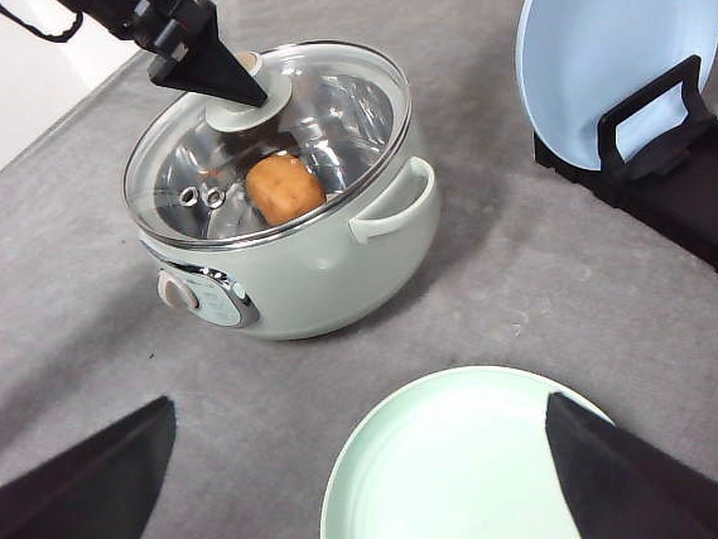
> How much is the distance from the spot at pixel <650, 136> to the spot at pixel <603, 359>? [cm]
around 21.1 centimetres
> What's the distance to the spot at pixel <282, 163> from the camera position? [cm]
around 49.3 centimetres
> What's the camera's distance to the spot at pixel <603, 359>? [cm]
around 40.6 centimetres
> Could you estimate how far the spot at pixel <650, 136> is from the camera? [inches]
around 19.4 inches
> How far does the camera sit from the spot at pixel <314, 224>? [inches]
around 15.0 inches
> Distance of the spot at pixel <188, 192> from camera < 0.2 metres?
no
